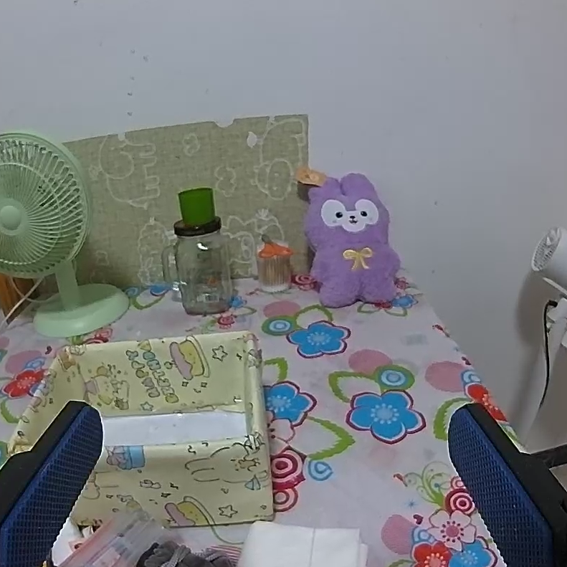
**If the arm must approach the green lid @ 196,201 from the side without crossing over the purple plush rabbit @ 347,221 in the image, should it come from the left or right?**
left

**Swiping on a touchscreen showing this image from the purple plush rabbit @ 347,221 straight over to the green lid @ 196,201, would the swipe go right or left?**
left

